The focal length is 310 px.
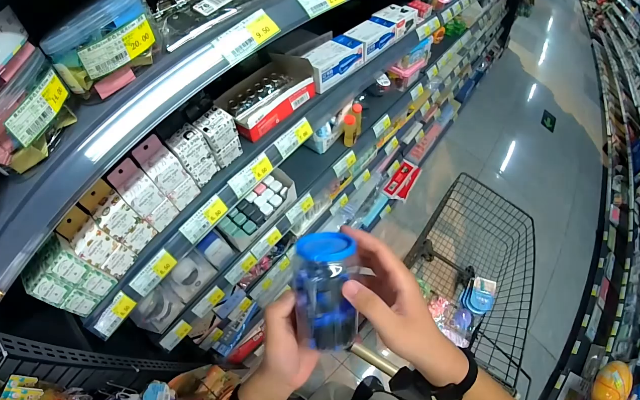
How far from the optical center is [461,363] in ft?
0.90

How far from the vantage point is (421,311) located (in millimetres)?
279

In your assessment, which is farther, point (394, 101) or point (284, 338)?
point (394, 101)

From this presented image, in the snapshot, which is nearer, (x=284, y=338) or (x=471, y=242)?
(x=284, y=338)

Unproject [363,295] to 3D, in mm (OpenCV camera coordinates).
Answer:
(40, 84, 266)

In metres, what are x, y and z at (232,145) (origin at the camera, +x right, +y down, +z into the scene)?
(-0.138, -0.089, 0.478)

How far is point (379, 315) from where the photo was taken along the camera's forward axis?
0.858ft

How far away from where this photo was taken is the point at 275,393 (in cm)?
30.1

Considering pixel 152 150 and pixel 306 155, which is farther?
pixel 306 155

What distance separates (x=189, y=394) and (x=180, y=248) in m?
0.48

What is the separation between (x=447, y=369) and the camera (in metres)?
0.27

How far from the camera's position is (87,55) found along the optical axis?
7.94 inches

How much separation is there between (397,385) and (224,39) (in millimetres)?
446

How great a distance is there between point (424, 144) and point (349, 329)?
4.717 feet

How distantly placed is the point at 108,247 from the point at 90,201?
73mm

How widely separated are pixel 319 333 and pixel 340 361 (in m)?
1.21

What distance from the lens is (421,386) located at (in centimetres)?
30.9

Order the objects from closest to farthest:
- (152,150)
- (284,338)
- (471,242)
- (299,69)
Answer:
(284,338)
(152,150)
(299,69)
(471,242)

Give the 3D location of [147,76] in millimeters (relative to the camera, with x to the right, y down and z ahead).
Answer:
(-171, -135, 267)

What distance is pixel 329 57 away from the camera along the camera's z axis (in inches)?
21.98

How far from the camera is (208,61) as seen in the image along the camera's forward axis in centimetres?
29.6

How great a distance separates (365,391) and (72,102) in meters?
0.57

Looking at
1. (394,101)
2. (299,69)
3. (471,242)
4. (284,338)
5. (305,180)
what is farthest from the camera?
(471,242)
